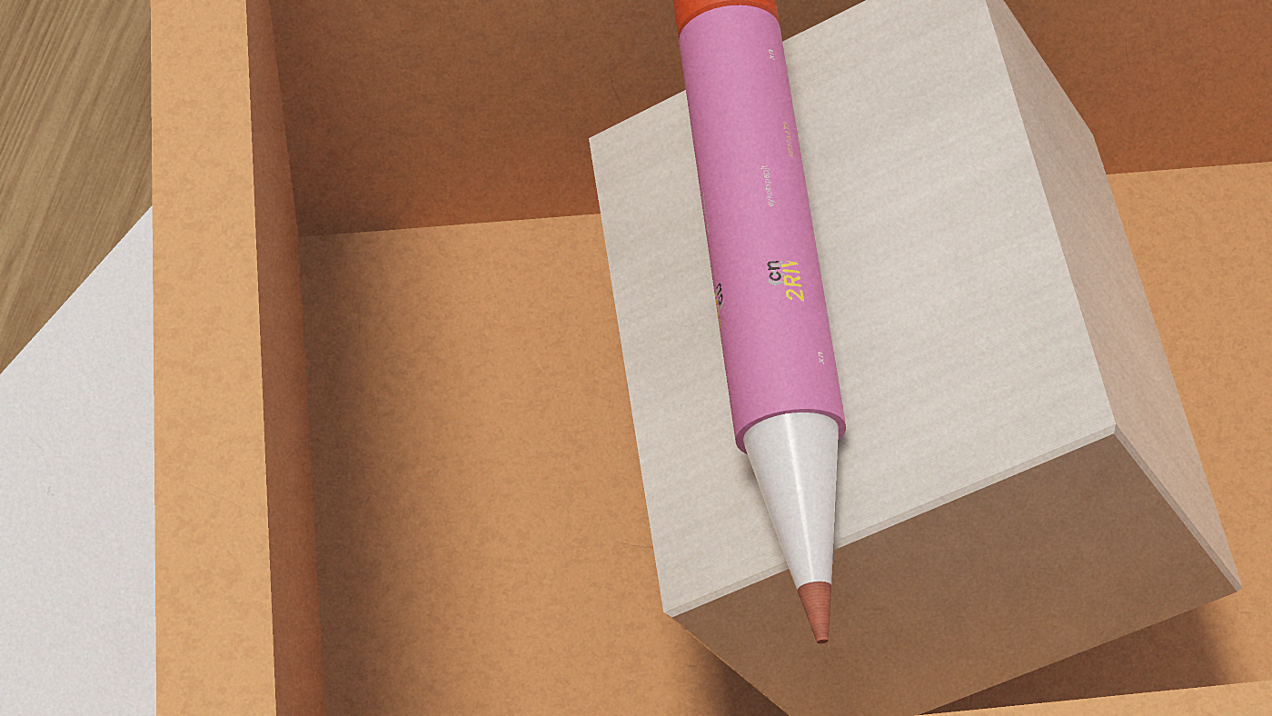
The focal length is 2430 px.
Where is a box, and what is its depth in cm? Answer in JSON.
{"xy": [949, 372], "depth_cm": 34.3}
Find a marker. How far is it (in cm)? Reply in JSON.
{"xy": [766, 278], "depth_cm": 34.4}
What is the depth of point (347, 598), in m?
0.401
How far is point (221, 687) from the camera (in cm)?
25.6
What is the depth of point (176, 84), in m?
0.310
